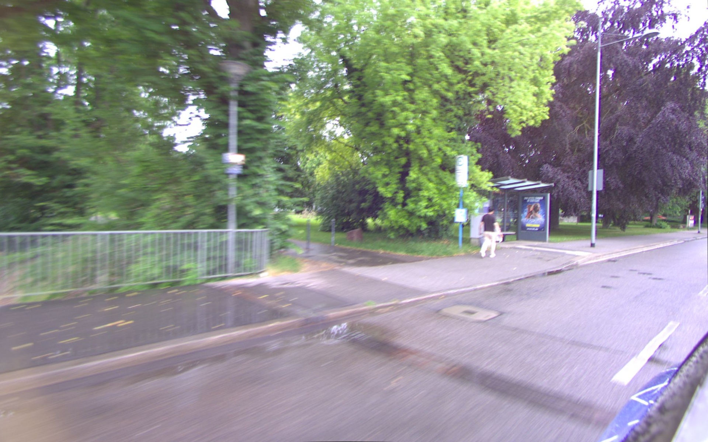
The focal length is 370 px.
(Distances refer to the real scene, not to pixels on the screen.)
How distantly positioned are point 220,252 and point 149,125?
6.33m

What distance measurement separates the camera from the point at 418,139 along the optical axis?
40.8ft

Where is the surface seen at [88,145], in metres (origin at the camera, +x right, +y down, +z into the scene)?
(-6.56, -1.73, 9.21)

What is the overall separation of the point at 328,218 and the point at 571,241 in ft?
42.2

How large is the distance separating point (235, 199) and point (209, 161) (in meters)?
0.96

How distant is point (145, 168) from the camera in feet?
28.2

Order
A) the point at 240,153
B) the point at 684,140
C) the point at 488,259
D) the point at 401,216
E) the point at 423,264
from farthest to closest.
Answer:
the point at 684,140, the point at 401,216, the point at 488,259, the point at 423,264, the point at 240,153

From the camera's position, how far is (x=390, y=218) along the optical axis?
46.6 ft

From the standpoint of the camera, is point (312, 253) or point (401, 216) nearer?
point (312, 253)

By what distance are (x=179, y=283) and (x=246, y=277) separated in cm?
158

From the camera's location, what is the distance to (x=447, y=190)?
13511 mm

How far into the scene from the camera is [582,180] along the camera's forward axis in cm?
2130

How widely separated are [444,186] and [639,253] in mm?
9206

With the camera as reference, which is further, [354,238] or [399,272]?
[354,238]

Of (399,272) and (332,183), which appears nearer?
(399,272)

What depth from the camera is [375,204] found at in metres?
20.4

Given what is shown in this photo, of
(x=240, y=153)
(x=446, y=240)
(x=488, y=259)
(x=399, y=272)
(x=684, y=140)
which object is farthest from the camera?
(x=684, y=140)

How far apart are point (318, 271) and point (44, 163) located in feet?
54.1

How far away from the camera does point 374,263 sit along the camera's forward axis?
10.5m

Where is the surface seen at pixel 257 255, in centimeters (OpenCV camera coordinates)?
(-198, 80, 786)

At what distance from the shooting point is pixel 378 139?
42.3 feet

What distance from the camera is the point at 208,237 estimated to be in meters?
8.14

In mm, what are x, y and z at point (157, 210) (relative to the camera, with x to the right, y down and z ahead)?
(-4278, -138, 8150)
